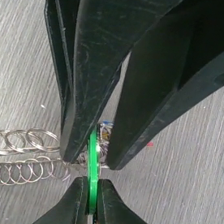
Depth of the green key at pixel 92,164 from the viewer?
A: 5.1 inches
B: 10.3 inches
C: 7.2 inches
A
So how far away from us is pixel 216,68 in this picture?
A: 0.6 inches
B: 1.2 inches
C: 4.3 inches
D: 2.3 inches
C
Pixel 147,88 — depth?
A: 2.6 inches
B: 5.5 inches
C: 0.6 inches
D: 1.2 inches
B
Let me know how far beyond pixel 104,31 pixel 222,203 sits along the viewing direction.
A: 7.2 inches
B: 11.0 inches
C: 4.7 inches
D: 16.8 inches
B
Quick check: how far is pixel 216,68 from the green key at pixel 92,164?
A: 1.1 inches
B: 2.3 inches
B
How far from the camera would you say pixel 152,196 is?
A: 6.9 inches
B: 13.6 inches
C: 9.7 inches
D: 4.9 inches
B
Of pixel 4,164 and pixel 62,94, which sits deeper in the scene?
A: pixel 4,164
B: pixel 62,94
A
